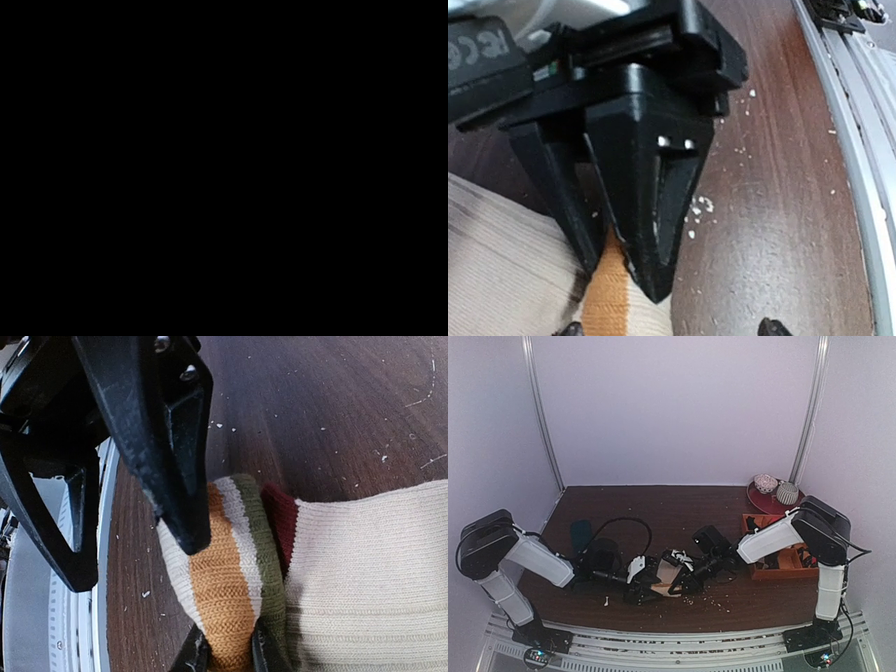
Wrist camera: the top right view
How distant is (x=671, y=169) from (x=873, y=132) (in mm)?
197

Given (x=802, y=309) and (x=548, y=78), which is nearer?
(x=548, y=78)

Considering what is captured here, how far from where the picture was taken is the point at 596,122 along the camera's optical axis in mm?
102

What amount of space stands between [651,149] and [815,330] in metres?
0.126

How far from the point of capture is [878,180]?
0.707 ft

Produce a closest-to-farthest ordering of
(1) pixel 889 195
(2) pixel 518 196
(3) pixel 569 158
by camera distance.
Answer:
1. (3) pixel 569 158
2. (2) pixel 518 196
3. (1) pixel 889 195

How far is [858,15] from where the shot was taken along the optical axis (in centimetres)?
40.5

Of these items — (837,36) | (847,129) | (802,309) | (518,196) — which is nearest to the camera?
(802,309)

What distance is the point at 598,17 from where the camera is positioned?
10.0cm

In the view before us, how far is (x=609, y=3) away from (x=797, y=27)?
313mm

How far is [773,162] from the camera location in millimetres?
216

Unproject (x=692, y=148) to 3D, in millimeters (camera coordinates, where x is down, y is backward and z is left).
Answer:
(-8, -136, -8)

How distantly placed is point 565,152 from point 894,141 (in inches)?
9.90

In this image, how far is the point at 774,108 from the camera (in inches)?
9.88

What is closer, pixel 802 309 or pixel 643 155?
pixel 643 155

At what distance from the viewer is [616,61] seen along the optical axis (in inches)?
4.17

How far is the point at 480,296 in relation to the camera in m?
0.139

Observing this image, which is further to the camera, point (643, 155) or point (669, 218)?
point (669, 218)

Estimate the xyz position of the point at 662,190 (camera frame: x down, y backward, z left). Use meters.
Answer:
(0.009, -0.140, 0.004)

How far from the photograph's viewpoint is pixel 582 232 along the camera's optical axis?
0.129 m

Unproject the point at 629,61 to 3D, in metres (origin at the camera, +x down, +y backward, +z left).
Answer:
(-0.034, -0.105, 0.013)

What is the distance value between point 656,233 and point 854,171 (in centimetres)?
16.7

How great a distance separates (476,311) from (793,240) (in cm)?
16.9
